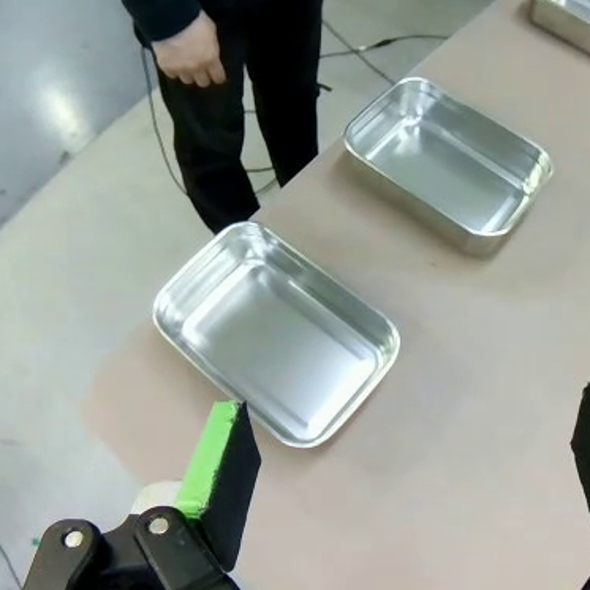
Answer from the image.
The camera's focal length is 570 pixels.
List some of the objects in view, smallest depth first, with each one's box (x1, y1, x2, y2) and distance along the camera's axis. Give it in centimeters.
- rectangular metal tray: [153, 223, 400, 448]; 49.9 cm
- rectangular metal tray: [345, 78, 552, 255]; 58.8 cm

